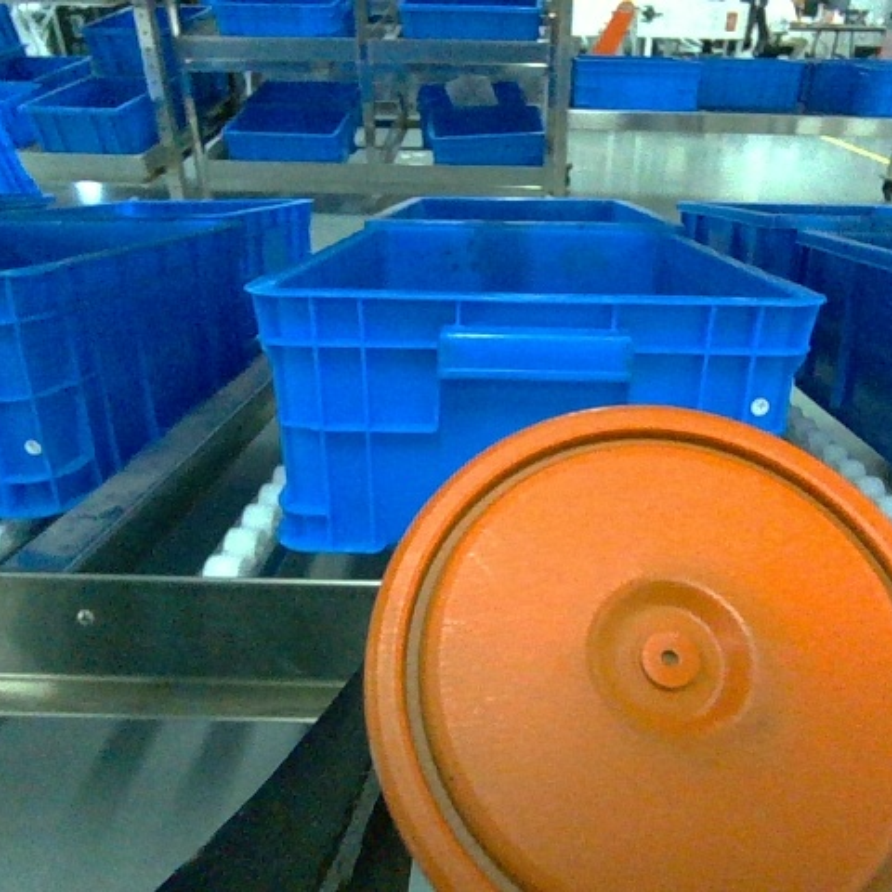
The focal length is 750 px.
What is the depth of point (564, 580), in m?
0.065
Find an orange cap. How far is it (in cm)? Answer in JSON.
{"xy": [664, 664], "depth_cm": 6.3}
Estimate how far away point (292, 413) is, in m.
0.425
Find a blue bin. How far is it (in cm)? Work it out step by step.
Position in the image: (420, 342)
Endpoints: (278, 398), (809, 331)
Size in the image = √((809 − 278)² + (398 − 331)²) = 535 px
True size ≈ 29.8 cm
Depth = focal length × true size / size in the image = 750 × 29.8 / 535 = 41.8 cm
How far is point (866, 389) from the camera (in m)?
0.660
